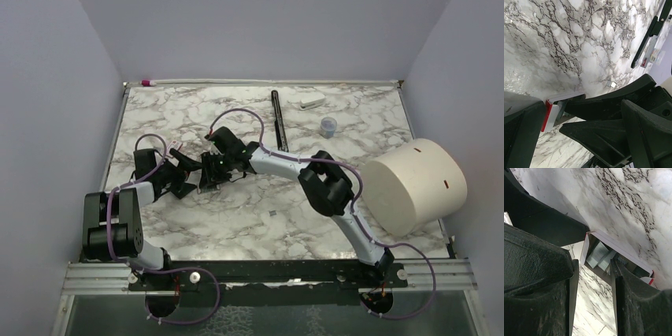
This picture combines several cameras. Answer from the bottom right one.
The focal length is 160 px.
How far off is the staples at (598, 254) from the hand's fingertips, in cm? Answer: Approx. 1.3 centimeters
